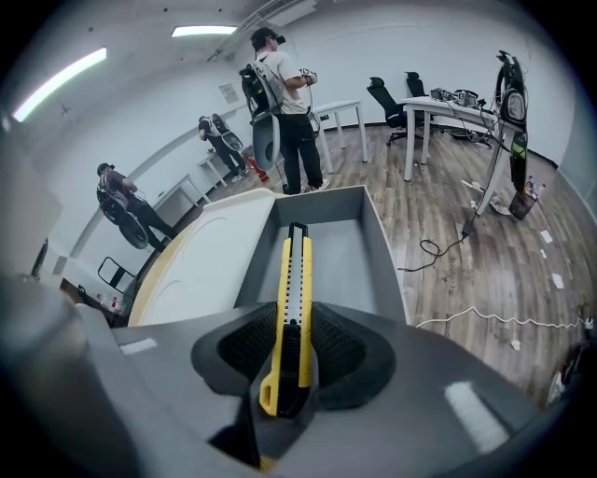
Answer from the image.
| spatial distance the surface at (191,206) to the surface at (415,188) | 3.6 m |
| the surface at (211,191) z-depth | 2.8 m |
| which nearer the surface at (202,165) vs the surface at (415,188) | the surface at (415,188) |
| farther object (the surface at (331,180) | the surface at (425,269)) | the surface at (331,180) |
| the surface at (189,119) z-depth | 1.9 m |
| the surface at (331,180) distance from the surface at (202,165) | 2.7 m |
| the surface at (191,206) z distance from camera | 2.6 m |
